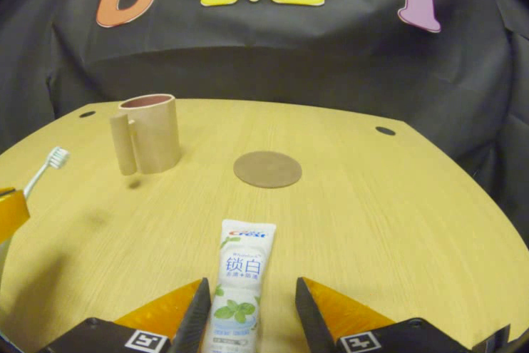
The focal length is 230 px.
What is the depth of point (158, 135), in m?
0.272
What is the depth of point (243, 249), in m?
0.178
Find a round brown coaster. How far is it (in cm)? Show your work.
Location: (267, 170)
Edge pixels: (233, 169), (301, 169)
Size in pixels = 301 − 233 = 68 px
Physical size ≈ 9.7 cm
Depth = focal length × physical size / size in pixels = 230 × 9.7 / 68 = 32.8 cm
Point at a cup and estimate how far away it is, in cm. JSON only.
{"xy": [147, 133], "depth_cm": 26.2}
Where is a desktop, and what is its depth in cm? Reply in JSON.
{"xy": [406, 224], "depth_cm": 22.8}
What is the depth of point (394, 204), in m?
0.262
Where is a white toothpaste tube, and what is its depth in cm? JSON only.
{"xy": [237, 289], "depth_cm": 14.3}
